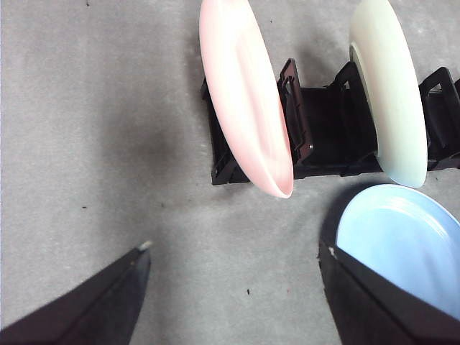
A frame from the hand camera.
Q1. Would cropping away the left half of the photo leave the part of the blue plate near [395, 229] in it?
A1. yes

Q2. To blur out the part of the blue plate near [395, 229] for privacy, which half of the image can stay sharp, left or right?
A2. left

